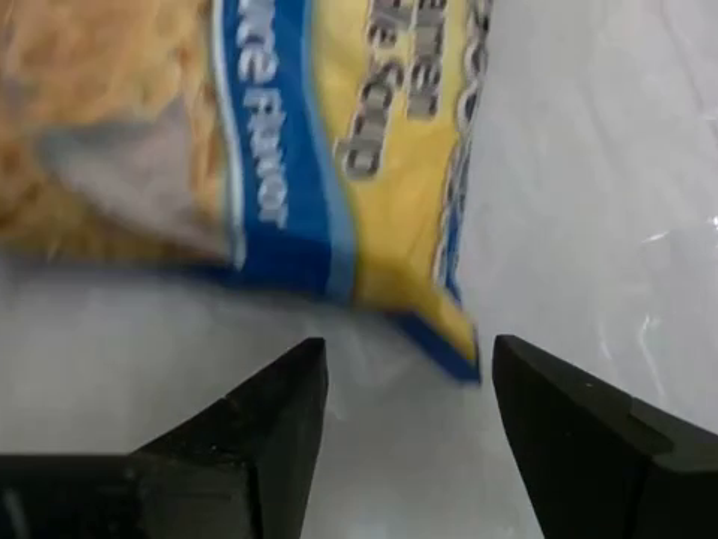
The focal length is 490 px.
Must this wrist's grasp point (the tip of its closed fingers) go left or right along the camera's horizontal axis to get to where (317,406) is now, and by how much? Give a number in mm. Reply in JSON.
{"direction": "left", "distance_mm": 19}

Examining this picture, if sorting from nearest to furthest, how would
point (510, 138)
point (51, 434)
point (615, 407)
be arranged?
point (615, 407), point (51, 434), point (510, 138)

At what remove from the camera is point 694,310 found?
0.136 metres

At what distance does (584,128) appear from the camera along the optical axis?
13.9cm

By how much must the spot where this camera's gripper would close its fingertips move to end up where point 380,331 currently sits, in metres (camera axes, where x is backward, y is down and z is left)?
(-0.003, -0.005, 0.006)

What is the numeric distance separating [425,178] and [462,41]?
0.031m

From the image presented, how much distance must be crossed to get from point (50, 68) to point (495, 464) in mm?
117

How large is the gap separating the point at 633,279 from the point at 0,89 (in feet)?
0.479

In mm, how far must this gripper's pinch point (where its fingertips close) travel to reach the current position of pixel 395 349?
4

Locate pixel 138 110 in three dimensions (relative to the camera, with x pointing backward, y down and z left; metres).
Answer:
(-0.075, -0.025, 0.034)

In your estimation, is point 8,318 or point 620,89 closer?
point 8,318

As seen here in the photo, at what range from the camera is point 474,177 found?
127 mm

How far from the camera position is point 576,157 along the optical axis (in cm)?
13.6

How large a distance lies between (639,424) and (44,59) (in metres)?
0.101

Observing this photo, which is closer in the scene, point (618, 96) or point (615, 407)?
point (615, 407)

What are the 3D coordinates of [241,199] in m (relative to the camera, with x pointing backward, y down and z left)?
(-0.076, -0.011, 0.019)

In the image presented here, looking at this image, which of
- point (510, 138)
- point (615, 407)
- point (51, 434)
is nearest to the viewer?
point (615, 407)

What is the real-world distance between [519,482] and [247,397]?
7.5cm

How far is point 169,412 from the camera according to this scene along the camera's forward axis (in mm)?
98

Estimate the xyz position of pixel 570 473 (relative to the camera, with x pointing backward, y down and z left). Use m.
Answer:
(-0.074, 0.031, -0.033)

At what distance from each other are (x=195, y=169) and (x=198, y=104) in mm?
11

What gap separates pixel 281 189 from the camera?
0.078 metres

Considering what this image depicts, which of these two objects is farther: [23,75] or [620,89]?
[620,89]

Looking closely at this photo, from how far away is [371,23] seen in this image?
0.089m

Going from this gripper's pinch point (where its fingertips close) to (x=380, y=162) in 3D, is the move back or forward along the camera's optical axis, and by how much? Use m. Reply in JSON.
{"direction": "back", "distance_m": 0.025}

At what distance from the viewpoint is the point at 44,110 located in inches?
2.84

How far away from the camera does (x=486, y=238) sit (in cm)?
12.4
